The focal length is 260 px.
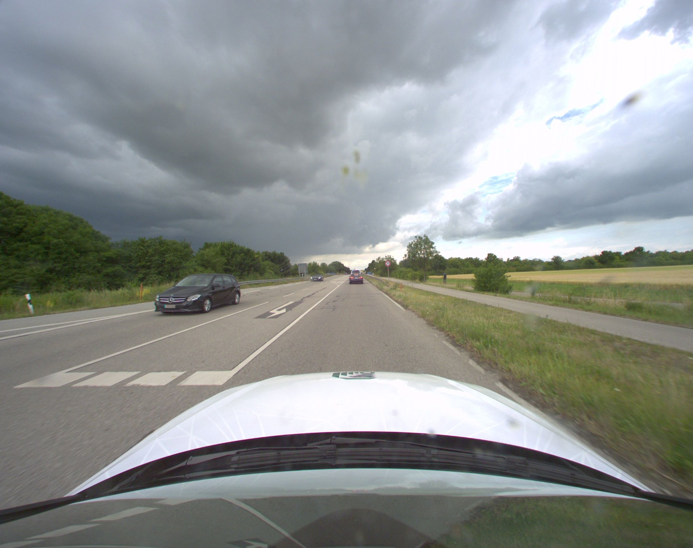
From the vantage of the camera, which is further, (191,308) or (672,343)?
(191,308)

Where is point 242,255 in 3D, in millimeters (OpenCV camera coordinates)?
(-16089, -2803, 40814)

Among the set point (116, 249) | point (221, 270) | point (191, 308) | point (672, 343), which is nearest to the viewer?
point (672, 343)

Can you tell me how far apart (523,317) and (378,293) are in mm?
10953

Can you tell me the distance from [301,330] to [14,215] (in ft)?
96.7

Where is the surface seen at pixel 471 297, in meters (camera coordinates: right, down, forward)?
(7.12, 1.32, 14.79)

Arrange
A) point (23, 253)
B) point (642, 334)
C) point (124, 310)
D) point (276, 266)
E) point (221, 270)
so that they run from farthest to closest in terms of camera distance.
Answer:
point (276, 266) → point (221, 270) → point (23, 253) → point (124, 310) → point (642, 334)

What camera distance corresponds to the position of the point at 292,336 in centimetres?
636

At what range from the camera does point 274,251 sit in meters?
72.7

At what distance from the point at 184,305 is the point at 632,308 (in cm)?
1644

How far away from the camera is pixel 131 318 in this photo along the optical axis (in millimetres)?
9420

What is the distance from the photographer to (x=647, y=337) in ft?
18.2

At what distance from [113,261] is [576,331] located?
3584 centimetres

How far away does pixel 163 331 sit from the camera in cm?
713

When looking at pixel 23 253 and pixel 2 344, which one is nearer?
pixel 2 344

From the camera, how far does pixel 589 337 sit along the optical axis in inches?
215

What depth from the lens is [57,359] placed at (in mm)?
4941

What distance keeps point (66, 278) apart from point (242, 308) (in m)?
20.6

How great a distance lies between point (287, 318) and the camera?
8.92 metres

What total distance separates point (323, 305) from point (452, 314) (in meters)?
6.09

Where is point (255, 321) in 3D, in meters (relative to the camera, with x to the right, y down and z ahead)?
(-2.88, 1.49, 8.38)

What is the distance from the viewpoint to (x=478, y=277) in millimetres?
19237

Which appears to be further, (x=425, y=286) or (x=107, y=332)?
(x=425, y=286)
